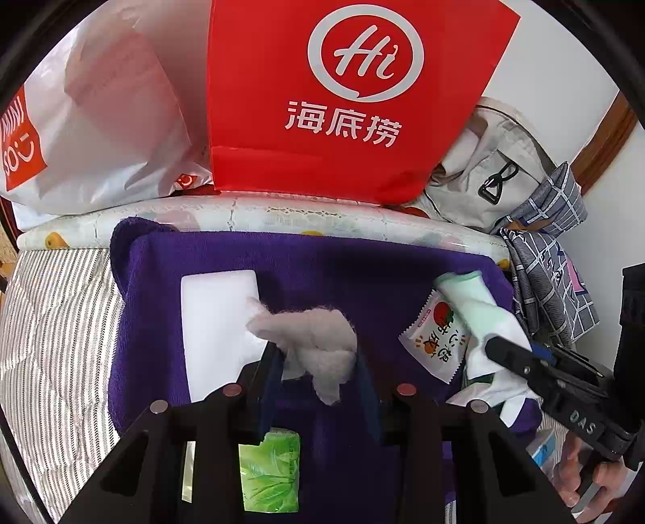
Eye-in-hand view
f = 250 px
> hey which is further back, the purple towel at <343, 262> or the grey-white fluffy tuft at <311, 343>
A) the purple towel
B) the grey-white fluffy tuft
A
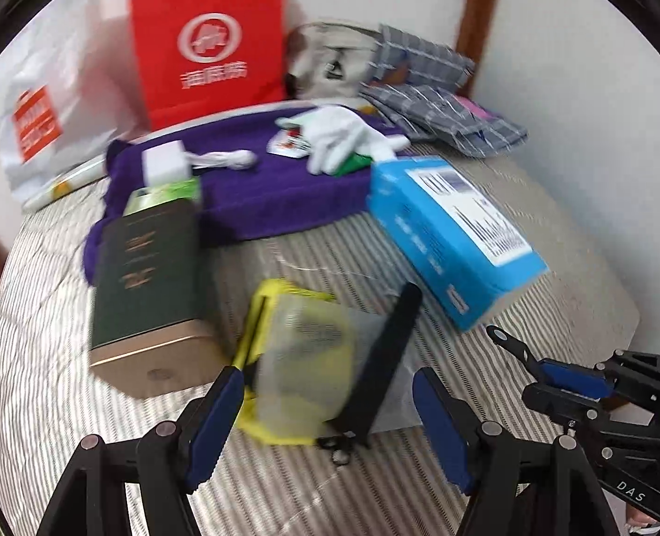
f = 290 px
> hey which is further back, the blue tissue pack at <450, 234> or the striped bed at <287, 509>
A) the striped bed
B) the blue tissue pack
B
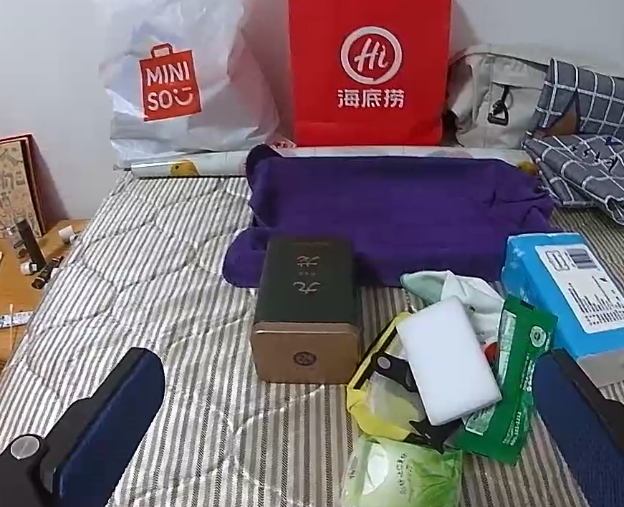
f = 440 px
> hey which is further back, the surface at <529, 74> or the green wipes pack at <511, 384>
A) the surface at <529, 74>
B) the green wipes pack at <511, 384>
A
